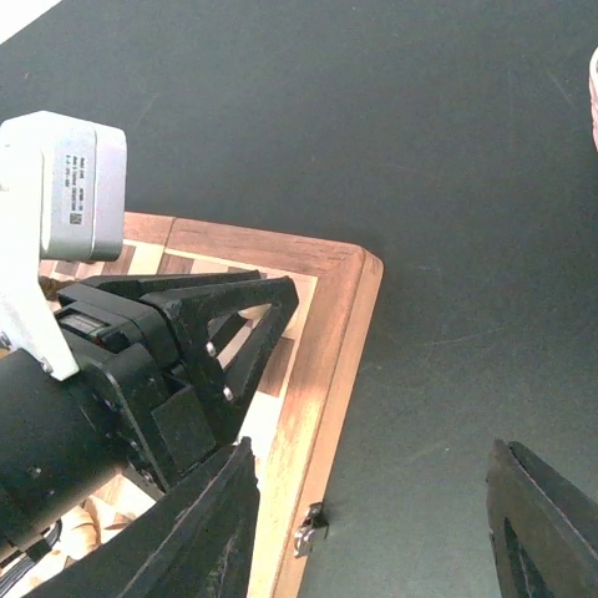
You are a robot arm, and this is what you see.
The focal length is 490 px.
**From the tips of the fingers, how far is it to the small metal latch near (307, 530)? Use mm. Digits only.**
160

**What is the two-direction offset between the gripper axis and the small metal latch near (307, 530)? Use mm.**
left: 29 / down: 129

